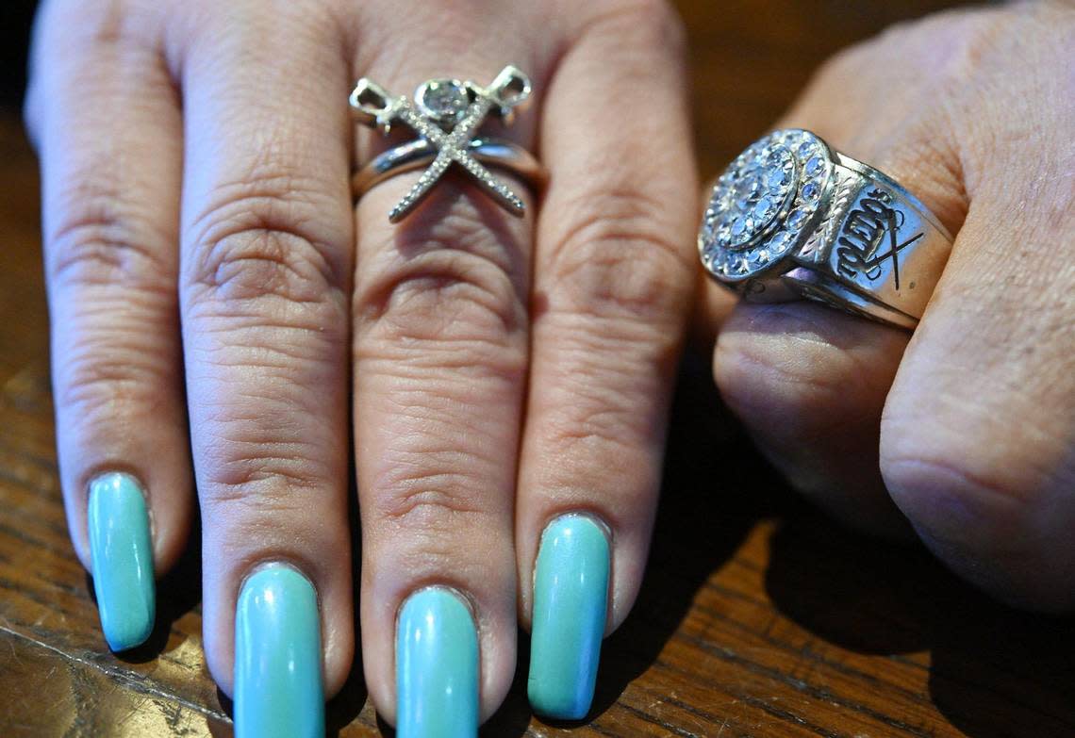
Between the long acrylic nail located at column 568, row 617 and the spot at column 393, row 411, how far is it, in cm?
2.9

Let me know how far beyond the long acrylic nail located at column 568, row 617 the spot at column 597, row 139 sits along the viewing direction. [cm]
2.3

From the camera's point of view, is the spot at column 459, row 451 more than 32 cm away? True or false?
false

Checking: how far is the spot at column 393, row 411 from my camera right now, in cm?
14.1

20 cm: is the spot at column 561, row 618 farther than that from the camera? True or false?
false

